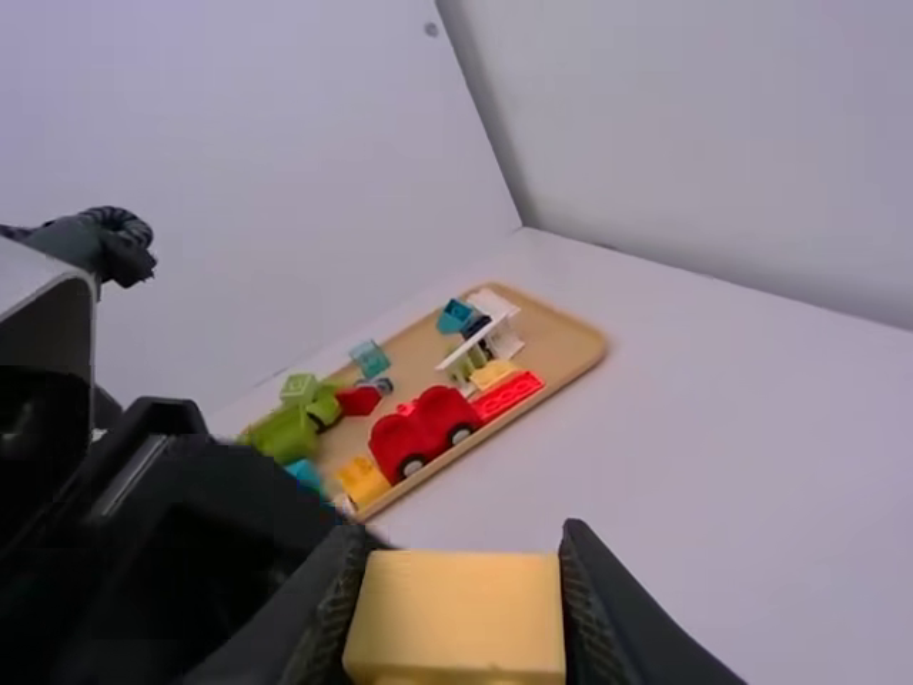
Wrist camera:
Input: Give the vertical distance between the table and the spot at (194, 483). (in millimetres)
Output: 245 millimetres
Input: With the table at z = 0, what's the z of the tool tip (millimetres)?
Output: 226 millimetres
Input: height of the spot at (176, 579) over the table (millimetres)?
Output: 231 millimetres
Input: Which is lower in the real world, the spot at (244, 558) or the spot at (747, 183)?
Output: The spot at (747, 183)
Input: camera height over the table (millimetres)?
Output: 298 millimetres
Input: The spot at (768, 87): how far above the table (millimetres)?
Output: 167 millimetres
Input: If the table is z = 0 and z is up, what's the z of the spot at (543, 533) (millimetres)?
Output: 0 millimetres
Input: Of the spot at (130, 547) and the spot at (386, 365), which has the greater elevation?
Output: The spot at (130, 547)
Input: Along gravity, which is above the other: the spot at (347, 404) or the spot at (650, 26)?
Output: The spot at (650, 26)
